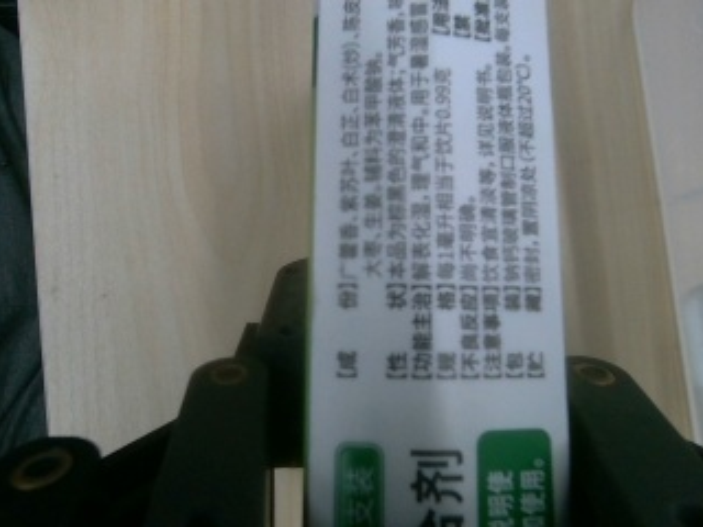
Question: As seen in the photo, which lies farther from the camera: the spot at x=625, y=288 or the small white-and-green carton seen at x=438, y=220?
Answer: the spot at x=625, y=288

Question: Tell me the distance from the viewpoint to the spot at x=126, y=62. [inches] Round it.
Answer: about 6in

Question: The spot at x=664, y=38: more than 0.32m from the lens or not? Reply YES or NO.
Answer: NO

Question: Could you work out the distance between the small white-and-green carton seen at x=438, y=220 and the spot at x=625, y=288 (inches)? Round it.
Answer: about 5in

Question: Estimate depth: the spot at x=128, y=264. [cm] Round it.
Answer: about 15cm

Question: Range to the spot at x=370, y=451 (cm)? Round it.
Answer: about 6cm

